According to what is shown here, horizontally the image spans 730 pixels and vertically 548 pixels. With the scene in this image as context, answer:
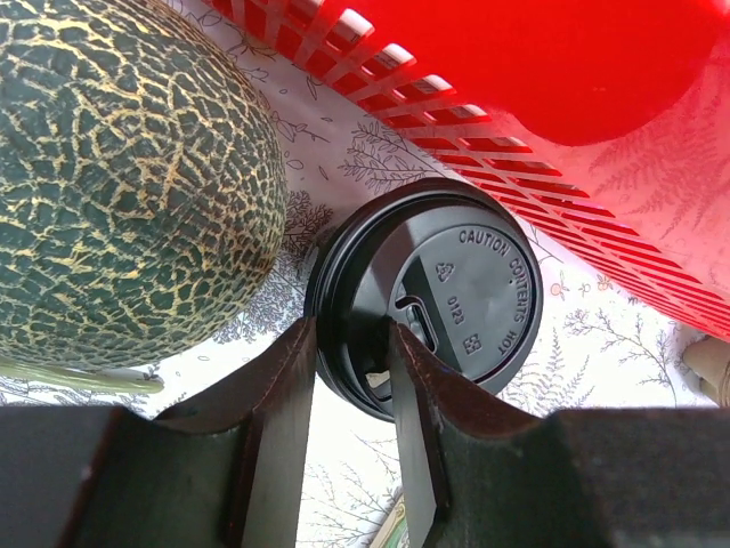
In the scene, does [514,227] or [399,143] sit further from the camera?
[399,143]

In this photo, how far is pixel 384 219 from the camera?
0.481 ft

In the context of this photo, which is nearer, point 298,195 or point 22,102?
point 22,102

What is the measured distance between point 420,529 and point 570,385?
29.3 centimetres

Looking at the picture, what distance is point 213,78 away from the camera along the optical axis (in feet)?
0.383

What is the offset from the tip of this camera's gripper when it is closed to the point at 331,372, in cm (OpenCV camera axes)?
(-0.7, 1.4, 0.3)

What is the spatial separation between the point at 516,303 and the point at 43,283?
0.145 metres

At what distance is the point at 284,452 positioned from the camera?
0.081m

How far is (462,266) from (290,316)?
11.7 cm

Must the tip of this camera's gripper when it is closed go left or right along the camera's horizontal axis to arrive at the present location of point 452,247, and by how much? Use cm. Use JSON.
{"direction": "right", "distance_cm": 3.4}

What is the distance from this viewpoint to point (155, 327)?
0.390ft

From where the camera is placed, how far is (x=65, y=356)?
11.7cm

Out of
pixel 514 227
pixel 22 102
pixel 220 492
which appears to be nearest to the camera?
pixel 220 492

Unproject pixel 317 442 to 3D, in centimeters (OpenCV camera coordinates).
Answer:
(-2.3, 9.7, 26.4)

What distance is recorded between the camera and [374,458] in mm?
280

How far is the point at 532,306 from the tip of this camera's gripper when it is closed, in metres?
0.070

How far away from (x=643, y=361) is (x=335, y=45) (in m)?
0.335

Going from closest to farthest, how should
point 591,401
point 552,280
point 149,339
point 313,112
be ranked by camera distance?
1. point 149,339
2. point 313,112
3. point 552,280
4. point 591,401

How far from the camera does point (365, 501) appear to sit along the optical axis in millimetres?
285

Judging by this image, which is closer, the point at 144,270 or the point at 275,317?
the point at 144,270

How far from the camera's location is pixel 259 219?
12.9 centimetres

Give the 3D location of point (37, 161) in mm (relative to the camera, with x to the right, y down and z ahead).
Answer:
(-66, -24, 92)

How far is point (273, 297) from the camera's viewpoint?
237 millimetres

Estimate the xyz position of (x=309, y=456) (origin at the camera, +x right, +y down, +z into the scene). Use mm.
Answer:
(-28, 105, 264)

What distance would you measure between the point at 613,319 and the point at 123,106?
33.6cm

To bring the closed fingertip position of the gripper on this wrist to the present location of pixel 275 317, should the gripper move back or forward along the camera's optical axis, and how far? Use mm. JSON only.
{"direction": "forward", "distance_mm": 91}

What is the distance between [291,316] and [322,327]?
0.319ft
